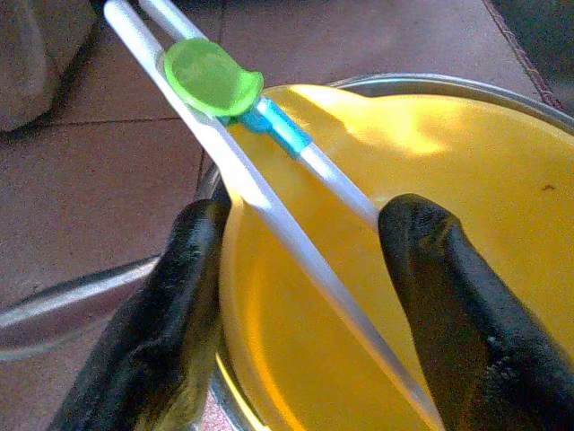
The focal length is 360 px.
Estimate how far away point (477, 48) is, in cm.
22.1
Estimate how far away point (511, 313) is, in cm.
6.1
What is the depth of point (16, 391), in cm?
12.7
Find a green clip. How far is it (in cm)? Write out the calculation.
Pixel: (211, 78)
Edges: (167, 51), (252, 107)
Span in the image = √((252 - 167)² + (107 - 51)²) = 102 px
Actual span ≈ 3.0 cm
Depth = focal length × actual span / span in the image = 360 × 3.0 / 102 = 10.6 cm
